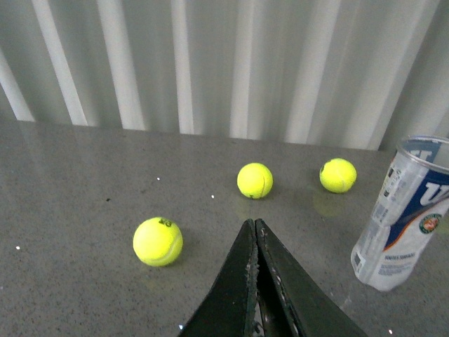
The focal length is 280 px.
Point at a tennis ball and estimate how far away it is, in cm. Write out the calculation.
Location: (158, 238)
Edges: (133, 241), (182, 241)
Size in the image = 182 - 133 = 49 px
True size: about 6.6 cm
Depth = focal length * true size / size in the image = 280 * 6.6 / 49 = 37.7 cm
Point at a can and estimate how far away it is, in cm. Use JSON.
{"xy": [412, 203], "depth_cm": 30.3}
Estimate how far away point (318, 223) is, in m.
0.491
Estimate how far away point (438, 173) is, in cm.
27.6
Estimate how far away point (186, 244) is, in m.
0.436
